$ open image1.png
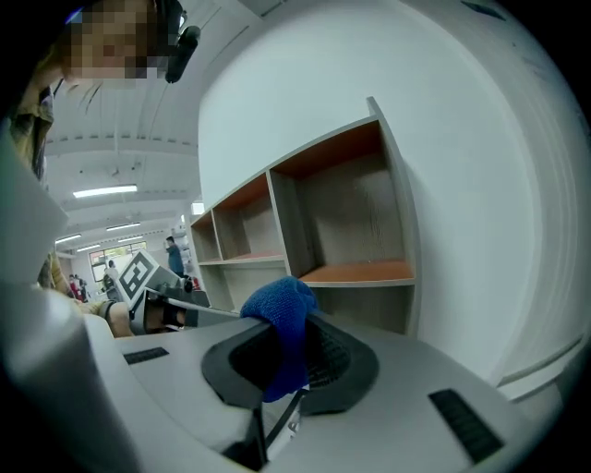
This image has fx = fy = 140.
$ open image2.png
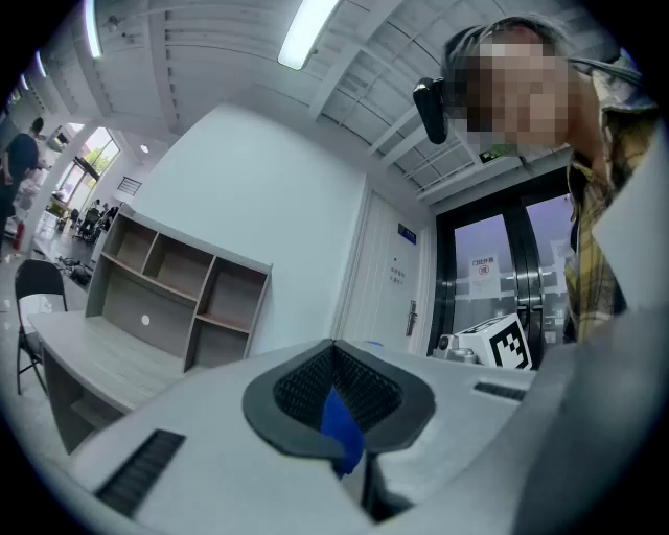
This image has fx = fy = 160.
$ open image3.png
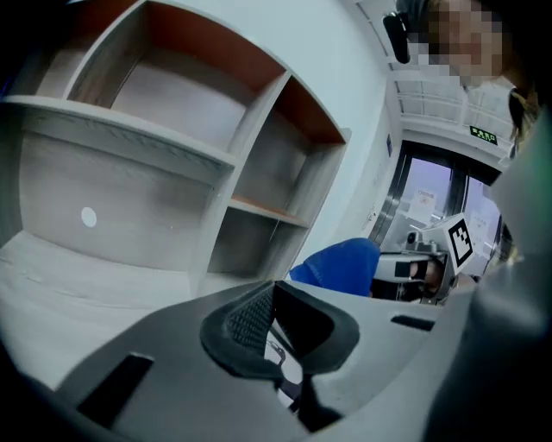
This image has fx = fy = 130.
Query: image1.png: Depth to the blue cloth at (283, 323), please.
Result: around 8.6 centimetres
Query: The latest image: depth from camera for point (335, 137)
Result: around 32.2 centimetres
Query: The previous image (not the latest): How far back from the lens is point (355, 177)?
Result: around 127.0 centimetres
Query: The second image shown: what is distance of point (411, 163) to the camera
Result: around 156.2 centimetres
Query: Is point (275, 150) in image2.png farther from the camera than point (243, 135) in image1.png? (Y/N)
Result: Y
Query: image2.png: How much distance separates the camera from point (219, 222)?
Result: around 74.0 centimetres
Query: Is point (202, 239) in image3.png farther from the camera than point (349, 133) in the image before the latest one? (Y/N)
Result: N
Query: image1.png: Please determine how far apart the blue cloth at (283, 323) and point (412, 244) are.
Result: around 22.8 centimetres
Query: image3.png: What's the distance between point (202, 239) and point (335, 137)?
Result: around 43.8 centimetres
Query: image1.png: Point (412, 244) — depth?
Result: around 18.8 centimetres
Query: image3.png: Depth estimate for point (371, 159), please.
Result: around 83.7 centimetres
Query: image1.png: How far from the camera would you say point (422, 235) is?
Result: around 26.9 centimetres
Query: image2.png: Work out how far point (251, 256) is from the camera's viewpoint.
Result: around 80.6 centimetres
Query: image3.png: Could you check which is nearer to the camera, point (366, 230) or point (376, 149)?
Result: point (376, 149)
